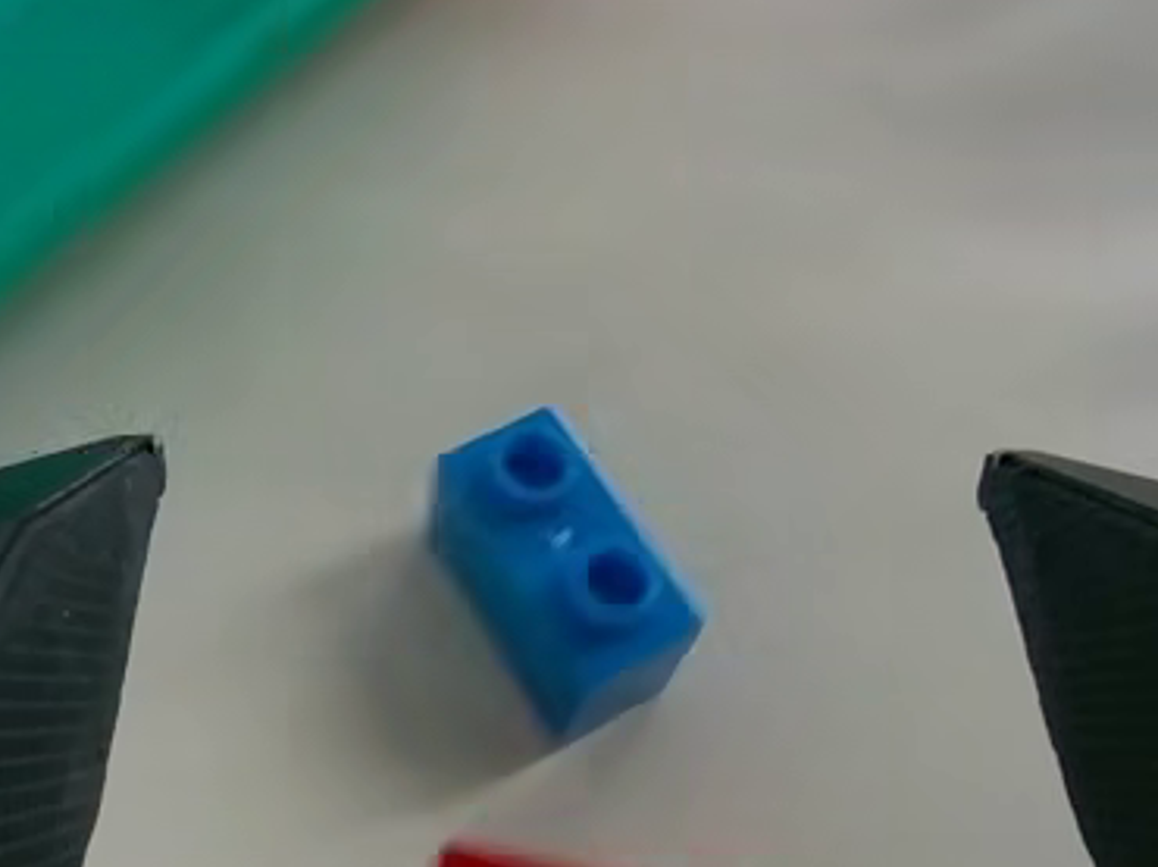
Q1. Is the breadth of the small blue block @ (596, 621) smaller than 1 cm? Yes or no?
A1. No

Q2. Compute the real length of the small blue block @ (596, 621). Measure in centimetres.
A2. I make the small blue block @ (596, 621) about 3.6 cm.

